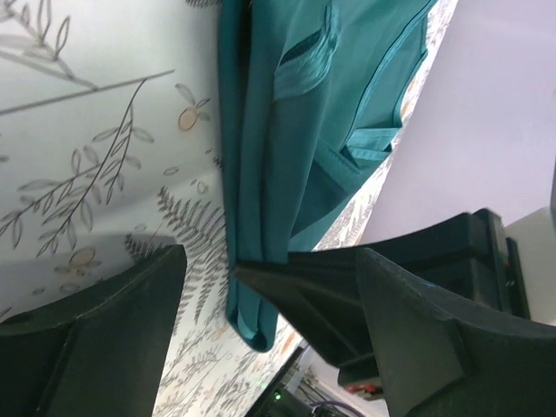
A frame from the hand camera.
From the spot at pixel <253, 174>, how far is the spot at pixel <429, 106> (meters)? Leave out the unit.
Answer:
0.48
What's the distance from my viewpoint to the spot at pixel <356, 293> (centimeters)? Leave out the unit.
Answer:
17
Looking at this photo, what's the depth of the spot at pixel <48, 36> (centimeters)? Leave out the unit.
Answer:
7
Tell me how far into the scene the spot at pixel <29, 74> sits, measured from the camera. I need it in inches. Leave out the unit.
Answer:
3
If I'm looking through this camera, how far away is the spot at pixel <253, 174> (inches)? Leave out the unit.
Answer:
6
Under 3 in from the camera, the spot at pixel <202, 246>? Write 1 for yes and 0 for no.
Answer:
0
